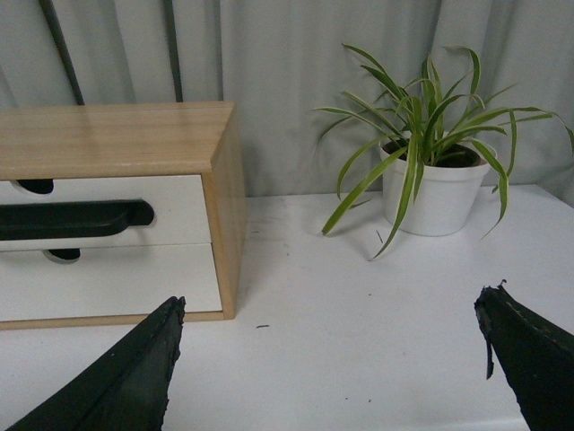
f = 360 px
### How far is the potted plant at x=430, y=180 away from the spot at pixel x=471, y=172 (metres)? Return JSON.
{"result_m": 0.055}

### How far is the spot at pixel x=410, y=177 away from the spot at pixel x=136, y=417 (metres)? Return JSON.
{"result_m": 0.473}

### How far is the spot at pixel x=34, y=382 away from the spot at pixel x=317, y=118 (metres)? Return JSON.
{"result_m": 0.534}

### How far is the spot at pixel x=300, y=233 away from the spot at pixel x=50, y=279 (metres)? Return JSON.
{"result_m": 0.354}

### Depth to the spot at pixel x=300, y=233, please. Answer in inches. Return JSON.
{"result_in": 23.6}

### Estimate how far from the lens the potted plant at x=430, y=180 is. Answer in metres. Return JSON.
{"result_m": 0.516}

